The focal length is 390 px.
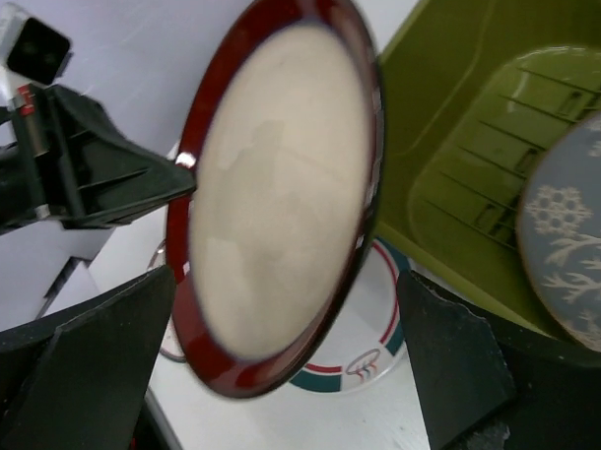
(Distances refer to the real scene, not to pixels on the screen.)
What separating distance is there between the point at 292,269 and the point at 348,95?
0.239ft

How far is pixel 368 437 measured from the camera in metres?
0.370

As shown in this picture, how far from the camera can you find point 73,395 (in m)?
0.085

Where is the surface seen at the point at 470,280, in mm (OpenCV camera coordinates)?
(155, 50, 349)

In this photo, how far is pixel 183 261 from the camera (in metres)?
0.258

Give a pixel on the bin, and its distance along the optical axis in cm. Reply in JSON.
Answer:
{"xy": [458, 111], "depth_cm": 38.5}

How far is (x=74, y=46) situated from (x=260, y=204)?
513 millimetres

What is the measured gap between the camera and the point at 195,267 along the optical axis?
248mm

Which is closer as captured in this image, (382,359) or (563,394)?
(563,394)

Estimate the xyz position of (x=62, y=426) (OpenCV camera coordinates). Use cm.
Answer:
(-5.1, 4.3, 8.1)

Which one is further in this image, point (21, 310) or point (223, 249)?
point (21, 310)

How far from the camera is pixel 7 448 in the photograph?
69 millimetres

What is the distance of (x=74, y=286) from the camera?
0.693 meters

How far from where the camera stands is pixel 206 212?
252 mm

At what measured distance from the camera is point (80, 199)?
26.2 cm

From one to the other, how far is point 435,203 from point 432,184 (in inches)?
0.81

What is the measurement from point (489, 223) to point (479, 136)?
0.090m

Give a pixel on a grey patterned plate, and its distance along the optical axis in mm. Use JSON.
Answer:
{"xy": [577, 239], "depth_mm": 286}

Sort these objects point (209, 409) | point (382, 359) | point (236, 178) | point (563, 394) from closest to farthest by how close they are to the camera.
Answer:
point (563, 394) → point (236, 178) → point (382, 359) → point (209, 409)
